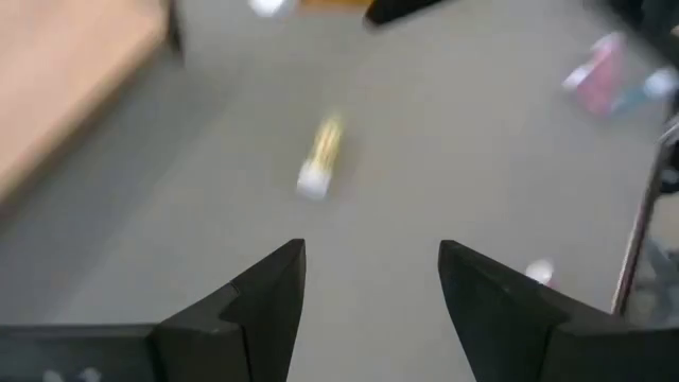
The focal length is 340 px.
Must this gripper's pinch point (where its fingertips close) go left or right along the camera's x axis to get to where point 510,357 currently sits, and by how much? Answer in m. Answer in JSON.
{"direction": "right", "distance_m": 0.024}

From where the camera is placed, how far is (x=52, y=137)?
0.713 feet

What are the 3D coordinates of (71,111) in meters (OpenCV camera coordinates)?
(-0.179, -0.054, 0.224)

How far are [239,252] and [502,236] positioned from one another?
0.265 meters

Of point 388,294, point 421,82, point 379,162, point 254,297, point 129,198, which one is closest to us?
point 254,297

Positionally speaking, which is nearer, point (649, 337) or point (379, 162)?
point (649, 337)

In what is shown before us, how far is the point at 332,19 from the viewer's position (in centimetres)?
35.2

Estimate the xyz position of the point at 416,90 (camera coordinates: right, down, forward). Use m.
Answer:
(0.079, -0.110, 0.365)

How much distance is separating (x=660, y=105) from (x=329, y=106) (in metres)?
0.492

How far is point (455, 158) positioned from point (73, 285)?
34.8 centimetres

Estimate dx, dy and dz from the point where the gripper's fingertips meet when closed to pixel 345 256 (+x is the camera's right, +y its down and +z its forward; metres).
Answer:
(-0.008, 0.036, 0.195)

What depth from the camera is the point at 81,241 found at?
248 mm

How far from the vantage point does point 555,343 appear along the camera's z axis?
0.056 meters

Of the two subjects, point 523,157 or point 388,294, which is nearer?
point 388,294

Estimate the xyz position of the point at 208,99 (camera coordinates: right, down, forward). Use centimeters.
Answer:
(-11.6, -8.2, 29.7)

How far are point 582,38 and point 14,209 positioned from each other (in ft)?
2.102

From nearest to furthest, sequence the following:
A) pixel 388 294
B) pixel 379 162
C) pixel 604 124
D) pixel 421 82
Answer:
pixel 388 294, pixel 379 162, pixel 421 82, pixel 604 124

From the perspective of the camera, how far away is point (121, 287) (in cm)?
24.9

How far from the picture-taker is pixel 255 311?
0.063m

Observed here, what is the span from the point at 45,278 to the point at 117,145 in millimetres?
106

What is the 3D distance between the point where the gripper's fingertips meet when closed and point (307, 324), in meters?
0.199

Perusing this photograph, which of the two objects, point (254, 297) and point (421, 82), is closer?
point (254, 297)

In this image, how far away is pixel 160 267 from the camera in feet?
0.852

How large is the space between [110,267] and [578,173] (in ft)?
1.609

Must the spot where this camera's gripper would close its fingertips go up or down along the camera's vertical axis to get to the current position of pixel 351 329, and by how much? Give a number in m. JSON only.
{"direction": "down", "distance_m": 0.097}

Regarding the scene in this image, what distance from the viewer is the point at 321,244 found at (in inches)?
11.84

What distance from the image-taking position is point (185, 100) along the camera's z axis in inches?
11.45
